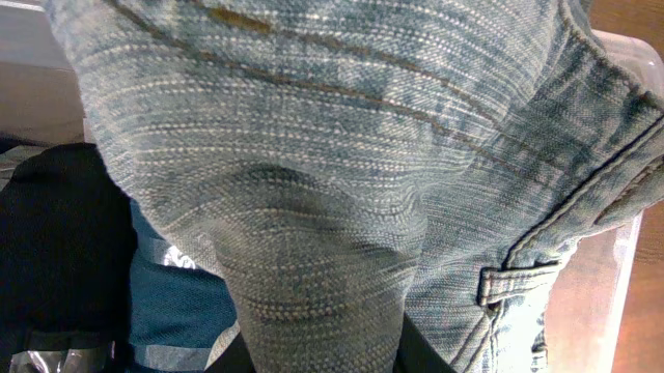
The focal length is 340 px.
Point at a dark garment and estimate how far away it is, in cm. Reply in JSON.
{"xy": [67, 236], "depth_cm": 15.0}
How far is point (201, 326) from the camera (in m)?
0.168
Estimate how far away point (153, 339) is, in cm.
16.7
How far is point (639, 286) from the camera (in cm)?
40.6
